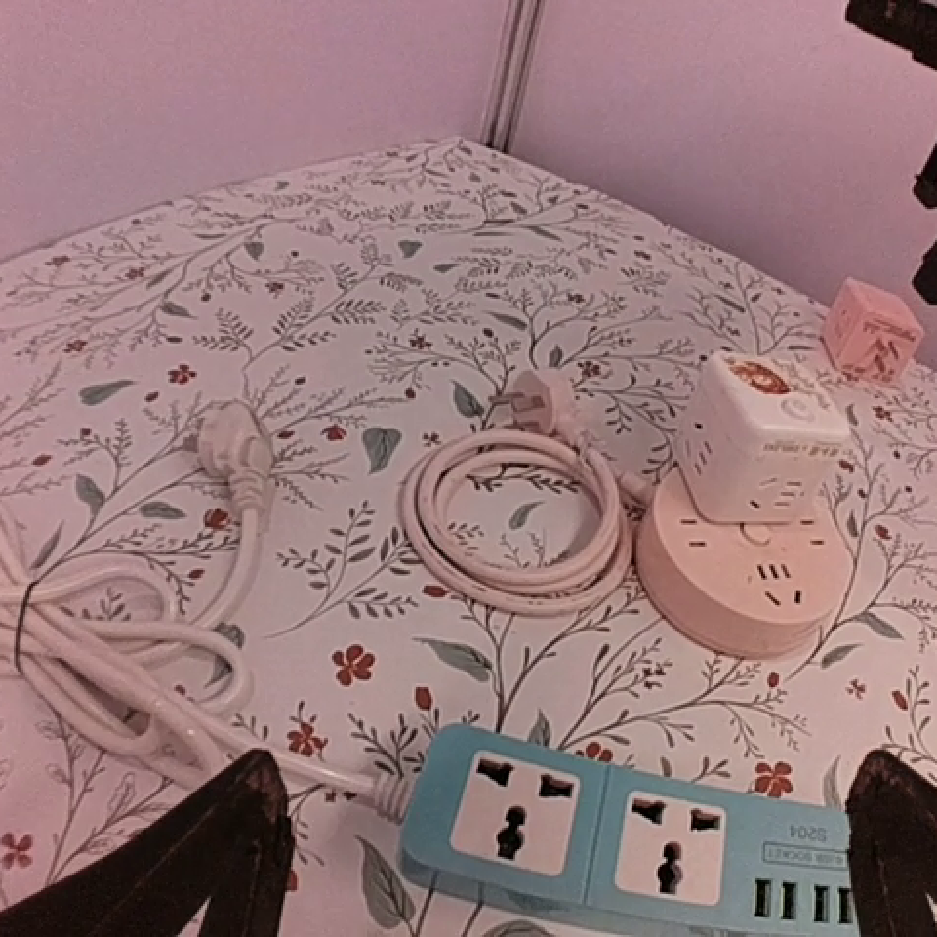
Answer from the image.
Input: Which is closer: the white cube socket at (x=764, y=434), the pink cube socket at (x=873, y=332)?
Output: The white cube socket
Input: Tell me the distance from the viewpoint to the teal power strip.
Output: Approx. 17.4cm
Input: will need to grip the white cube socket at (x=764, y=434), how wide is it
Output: Approx. 7.1cm
